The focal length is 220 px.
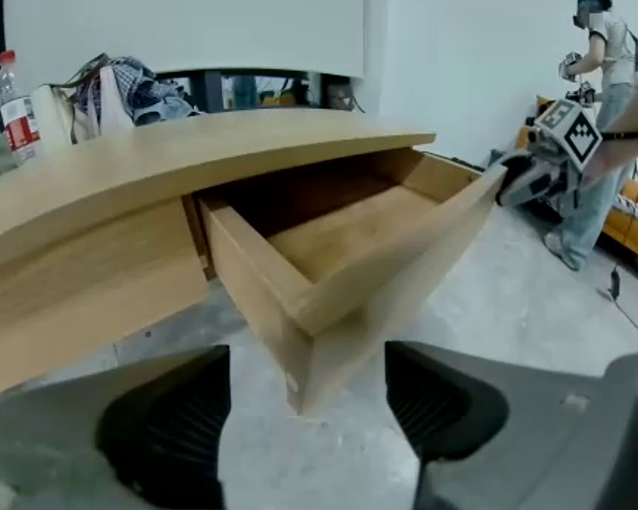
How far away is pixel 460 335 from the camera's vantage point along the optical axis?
1.697 feet

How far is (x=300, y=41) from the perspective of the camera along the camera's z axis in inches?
30.80

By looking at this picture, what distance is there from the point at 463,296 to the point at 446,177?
46.5 centimetres

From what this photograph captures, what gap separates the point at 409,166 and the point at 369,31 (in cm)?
127.2

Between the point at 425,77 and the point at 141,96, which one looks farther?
the point at 425,77

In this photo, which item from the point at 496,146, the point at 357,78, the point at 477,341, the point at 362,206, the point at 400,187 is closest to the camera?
the point at 362,206

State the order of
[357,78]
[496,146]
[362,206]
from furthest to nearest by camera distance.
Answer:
[496,146]
[357,78]
[362,206]

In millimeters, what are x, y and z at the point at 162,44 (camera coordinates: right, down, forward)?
(-565, -761, 483)

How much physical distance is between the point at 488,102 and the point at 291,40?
1.65 meters

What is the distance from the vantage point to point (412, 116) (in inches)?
56.30

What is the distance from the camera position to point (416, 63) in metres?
1.16

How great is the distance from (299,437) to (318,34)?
1507mm

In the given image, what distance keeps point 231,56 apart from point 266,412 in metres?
1.19

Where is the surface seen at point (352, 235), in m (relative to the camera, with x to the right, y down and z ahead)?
(0.039, -0.022, 0.256)

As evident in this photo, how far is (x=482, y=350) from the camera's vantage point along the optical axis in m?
0.48

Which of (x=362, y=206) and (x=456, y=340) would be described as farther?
(x=456, y=340)

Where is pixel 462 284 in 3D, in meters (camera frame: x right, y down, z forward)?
(0.466, 0.102, 0.664)

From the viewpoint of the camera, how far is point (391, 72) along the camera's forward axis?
1.06 meters

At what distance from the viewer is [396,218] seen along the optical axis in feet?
0.96

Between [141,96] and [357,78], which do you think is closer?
[141,96]

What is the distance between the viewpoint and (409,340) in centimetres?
51.6

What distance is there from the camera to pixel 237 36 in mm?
620

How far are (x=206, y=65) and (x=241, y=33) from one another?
212mm
